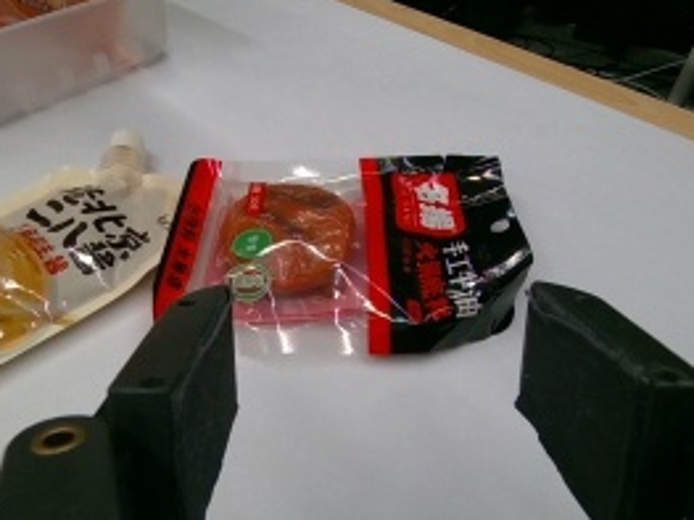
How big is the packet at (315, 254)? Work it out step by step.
Actual span ≈ 15.0 cm
Opposite edges: (164, 254), (531, 254)
Apparent span = 531 − 164 = 367 px
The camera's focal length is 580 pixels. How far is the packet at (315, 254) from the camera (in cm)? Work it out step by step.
Distance = focal length × actual span ÷ apparent span = 580 × 15.0 ÷ 367 = 23.7 cm
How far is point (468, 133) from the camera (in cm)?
33.6
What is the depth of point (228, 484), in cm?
19.1
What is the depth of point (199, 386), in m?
0.077
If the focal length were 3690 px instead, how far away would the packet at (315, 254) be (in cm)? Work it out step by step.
Distance = focal length × actual span ÷ apparent span = 3690 × 15.0 ÷ 367 = 150.8 cm
